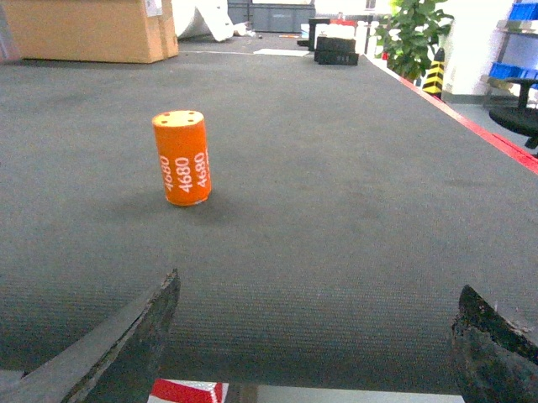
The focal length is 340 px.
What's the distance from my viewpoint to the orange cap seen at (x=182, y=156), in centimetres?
About 30.0cm from the camera.

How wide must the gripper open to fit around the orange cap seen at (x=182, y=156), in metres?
About 0.044m across.

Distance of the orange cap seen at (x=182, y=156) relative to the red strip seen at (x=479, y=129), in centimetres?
52.6cm or so.

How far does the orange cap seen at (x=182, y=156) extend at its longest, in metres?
It's 0.090m long.

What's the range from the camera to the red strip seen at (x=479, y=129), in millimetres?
Approximately 582mm.

